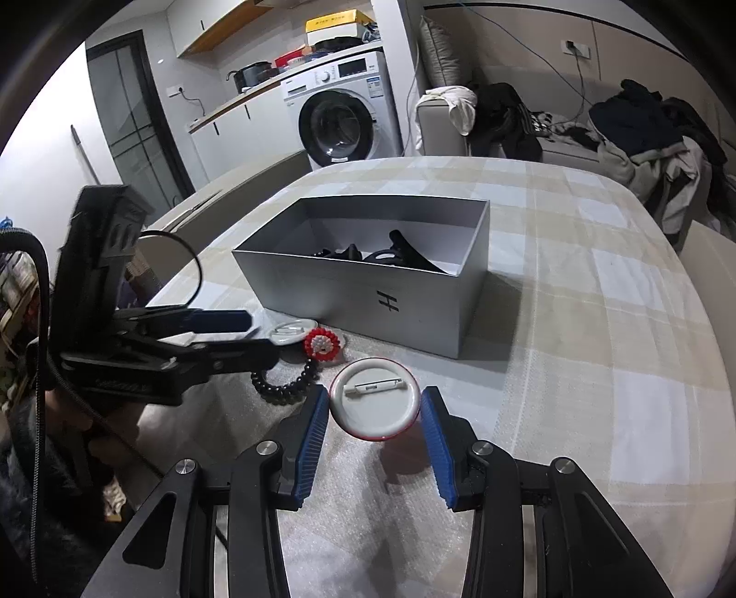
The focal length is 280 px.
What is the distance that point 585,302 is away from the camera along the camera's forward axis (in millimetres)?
177

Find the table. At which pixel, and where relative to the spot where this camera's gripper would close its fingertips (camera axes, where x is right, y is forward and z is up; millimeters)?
(597, 322), offset (162, 33, 35)

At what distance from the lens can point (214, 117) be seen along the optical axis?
4.745ft

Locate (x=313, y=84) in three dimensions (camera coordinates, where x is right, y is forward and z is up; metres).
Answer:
(-0.315, 1.050, 1.194)

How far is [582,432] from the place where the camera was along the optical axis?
11.6 cm

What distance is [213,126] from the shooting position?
1.512 meters

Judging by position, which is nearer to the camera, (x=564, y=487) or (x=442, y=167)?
(x=564, y=487)

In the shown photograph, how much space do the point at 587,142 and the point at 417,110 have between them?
2.376 feet

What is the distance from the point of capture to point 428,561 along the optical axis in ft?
0.304

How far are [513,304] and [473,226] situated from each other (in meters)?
0.067

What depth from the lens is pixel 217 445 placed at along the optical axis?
6.09 inches

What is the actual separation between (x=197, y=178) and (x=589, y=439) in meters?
2.708

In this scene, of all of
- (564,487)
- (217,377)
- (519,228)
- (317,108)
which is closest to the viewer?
(564,487)

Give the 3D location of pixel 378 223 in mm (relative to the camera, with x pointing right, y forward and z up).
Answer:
(3, 242, 85)

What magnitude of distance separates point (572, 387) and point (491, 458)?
0.107 m

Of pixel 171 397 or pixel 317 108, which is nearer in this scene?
pixel 171 397

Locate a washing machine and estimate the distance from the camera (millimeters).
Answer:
(339, 111), 1179 millimeters

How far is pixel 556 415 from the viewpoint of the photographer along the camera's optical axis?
0.421 feet

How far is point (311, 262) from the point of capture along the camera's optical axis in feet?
0.555
